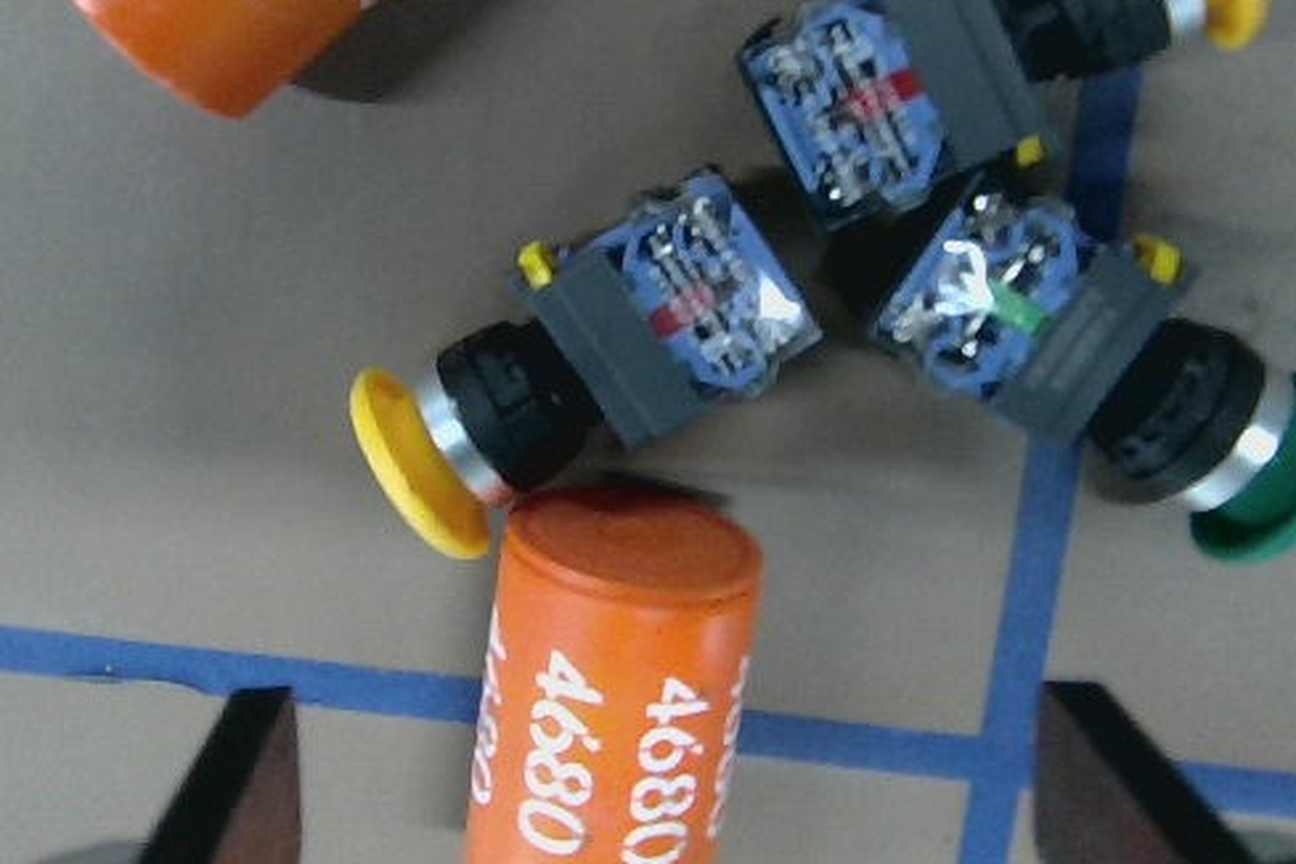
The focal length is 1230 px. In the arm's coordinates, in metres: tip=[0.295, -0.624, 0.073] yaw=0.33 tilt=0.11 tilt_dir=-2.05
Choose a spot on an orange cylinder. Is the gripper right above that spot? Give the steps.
Orange cylinder: at (613, 708)
Spot straight below the gripper: (676, 570)
Offset right in the image ~ -0.009 m
Offset up in the image ~ -0.020 m
Image right, in the arm's axes = (cos(yaw), sin(yaw)) = (cos(0.33), sin(0.33)) = (0.946, 0.324)
Image up, in the arm's axes = (-sin(yaw), cos(yaw)) = (-0.324, 0.946)
Move = offset right * image right + offset up * image up = -0.009 * (0.946, 0.324) + (-0.020) * (-0.324, 0.946) = (-0.002, -0.022) m
New position = tip + move = (0.295, -0.624) + (-0.002, -0.022) = (0.293, -0.646) m
Distance to move = sqrt((-0.002)**2 + (-0.022)**2) = 0.022 m
Lined up (within 0.02 m)? 0.022 >= 0.02, so no
